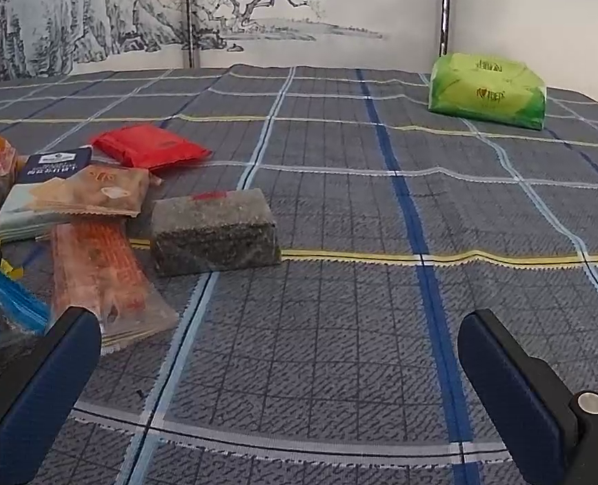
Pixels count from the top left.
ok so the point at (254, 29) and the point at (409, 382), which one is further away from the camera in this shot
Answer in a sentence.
Between the point at (254, 29) and the point at (409, 382), the object deeper in the scene is the point at (254, 29).

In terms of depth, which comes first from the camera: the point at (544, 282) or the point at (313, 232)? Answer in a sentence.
Checking the point at (544, 282) against the point at (313, 232), the one with less depth is the point at (544, 282).

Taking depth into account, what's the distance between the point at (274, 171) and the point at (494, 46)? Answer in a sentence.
A straight line from the point at (274, 171) to the point at (494, 46) would be 641 mm long.

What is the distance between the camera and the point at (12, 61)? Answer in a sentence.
Seen from the camera, the point at (12, 61) lies at a depth of 740 mm.

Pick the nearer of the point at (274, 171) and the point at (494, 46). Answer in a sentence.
Of the point at (274, 171) and the point at (494, 46), the camera is closer to the point at (274, 171).

